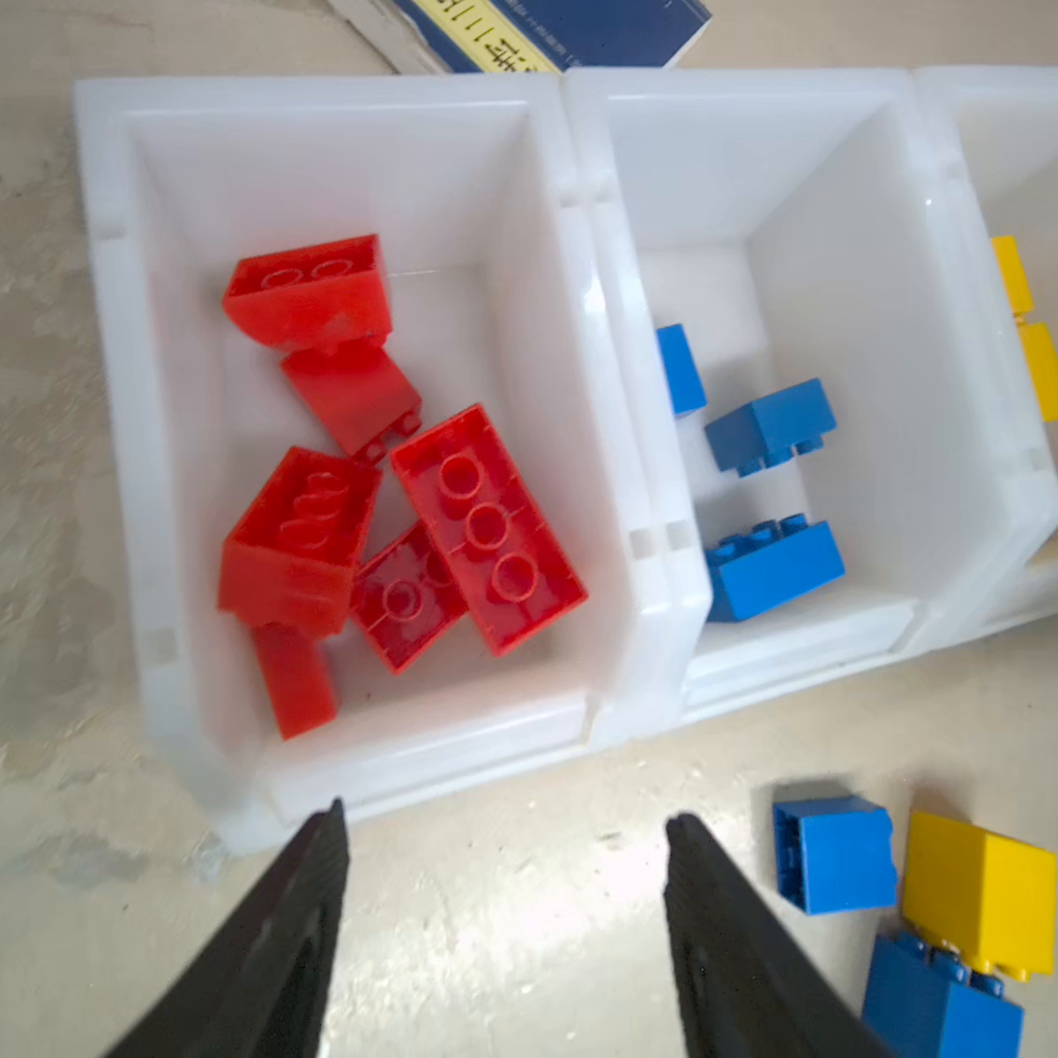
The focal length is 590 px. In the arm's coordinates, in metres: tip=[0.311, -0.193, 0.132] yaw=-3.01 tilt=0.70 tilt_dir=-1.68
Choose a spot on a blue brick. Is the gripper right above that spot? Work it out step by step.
Blue brick: pixel (834, 831)
Going straight down, the gripper lands at: (451, 765)
Error right in the picture ≈ 0.143 m
Error up in the picture ≈ -0.032 m
Picture right, in the arm's axes = (cos(yaw), sin(yaw)) = (cos(-3.01), sin(-3.01)) = (-0.991, -0.131)
Picture up, in the arm's axes = (-sin(yaw), cos(yaw)) = (0.131, -0.991)
Move = error right * picture right + error up * picture up = 0.143 * (-0.991, -0.131) + (-0.032) * (0.131, -0.991) = (-0.146, 0.013) m
New position = tip + move = (0.311, -0.193) + (-0.146, 0.013) = (0.165, -0.180) m
Distance to move = sqrt((-0.146)^2 + 0.013^2) = 0.147 m
Lined up (within 0.02 m)? 0.147 >= 0.02, so no
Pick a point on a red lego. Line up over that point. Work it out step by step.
Red lego: pixel (458, 475)
Going straight down, the gripper lands at: (451, 765)
Error right in the picture ≈ 0.000 m
Error up in the picture ≈ 0.079 m
Picture right, in the arm's axes = (cos(yaw), sin(yaw)) = (cos(-3.01), sin(-3.01)) = (-0.991, -0.131)
Picture up, in the arm's axes = (-sin(yaw), cos(yaw)) = (0.131, -0.991)
Move = error right * picture right + error up * picture up = 0.000 * (-0.991, -0.131) + 0.079 * (0.131, -0.991) = (0.010, -0.078) m
New position = tip + move = (0.311, -0.193) + (0.010, -0.078) = (0.321, -0.271) m
Distance to move = sqrt(0.010^2 + (-0.078)^2) = 0.079 m
Lined up to begin with (within 0.02 m)? 0.079 >= 0.02, so no
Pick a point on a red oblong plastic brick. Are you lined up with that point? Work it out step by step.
Red oblong plastic brick: pixel (305, 299)
Going straight down, the gripper lands at: (451, 765)
Error right in the picture ≈ -0.046 m
Error up in the picture ≈ 0.125 m
Picture right, in the arm's axes = (cos(yaw), sin(yaw)) = (cos(-3.01), sin(-3.01)) = (-0.991, -0.131)
Picture up, in the arm's axes = (-sin(yaw), cos(yaw)) = (0.131, -0.991)
Move = error right * picture right + error up * picture up = -0.046 * (-0.991, -0.131) + 0.125 * (0.131, -0.991) = (0.062, -0.118) m
New position = tip + move = (0.311, -0.193) + (0.062, -0.118) = (0.373, -0.311) m
Distance to move = sqrt(0.062^2 + (-0.118)^2) = 0.133 m
Lined up (within 0.02 m)? 0.133 >= 0.02, so no
